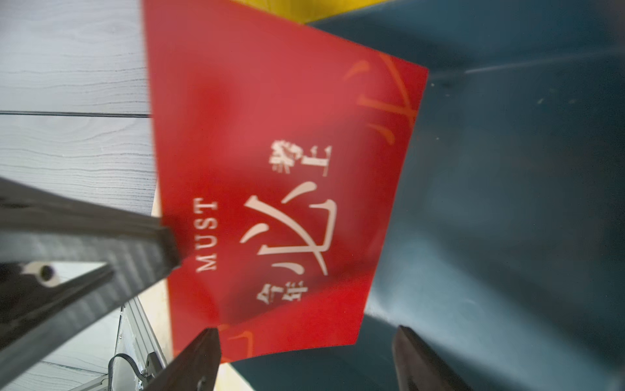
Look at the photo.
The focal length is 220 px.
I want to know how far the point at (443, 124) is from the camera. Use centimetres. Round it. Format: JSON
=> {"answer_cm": 13}
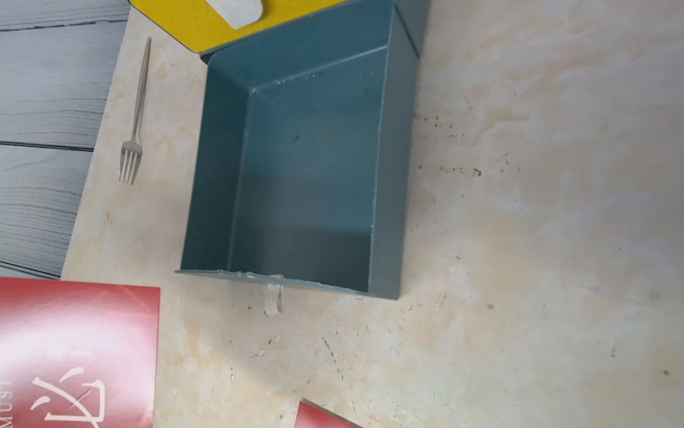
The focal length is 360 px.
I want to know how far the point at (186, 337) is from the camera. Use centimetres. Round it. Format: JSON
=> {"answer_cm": 36}
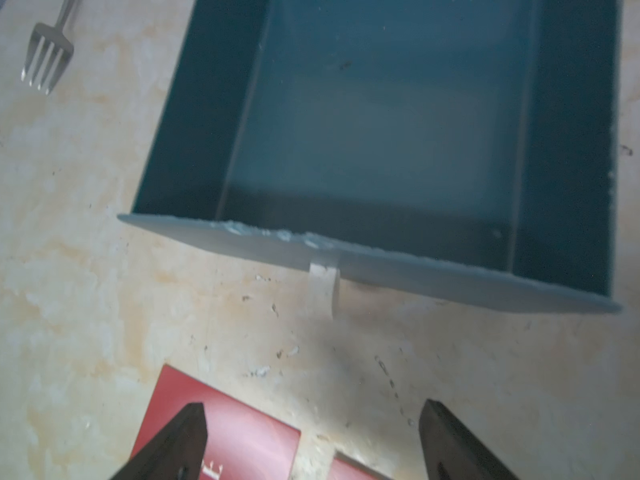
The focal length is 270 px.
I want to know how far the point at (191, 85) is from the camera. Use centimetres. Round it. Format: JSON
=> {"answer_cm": 15}
